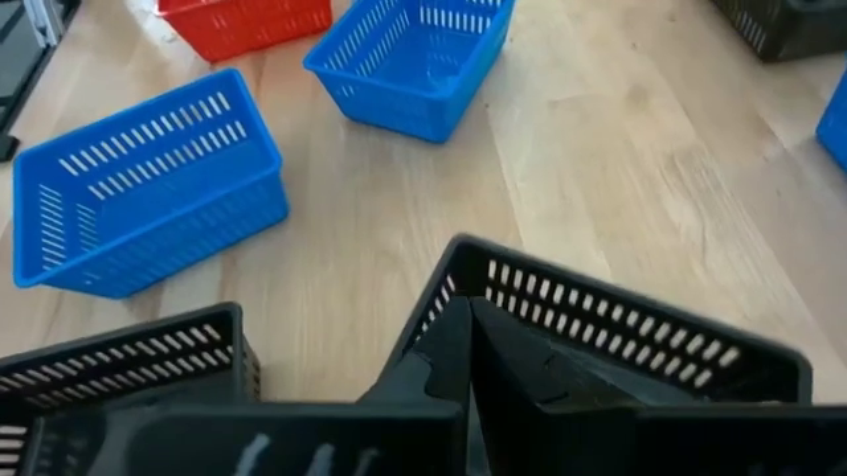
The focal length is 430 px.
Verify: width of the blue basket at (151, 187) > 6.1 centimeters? Yes.
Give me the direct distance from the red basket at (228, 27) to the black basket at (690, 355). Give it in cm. Around 41.8 centimeters.
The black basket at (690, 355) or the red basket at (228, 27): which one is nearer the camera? The black basket.
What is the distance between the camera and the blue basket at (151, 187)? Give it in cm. Around 31.9 centimeters.
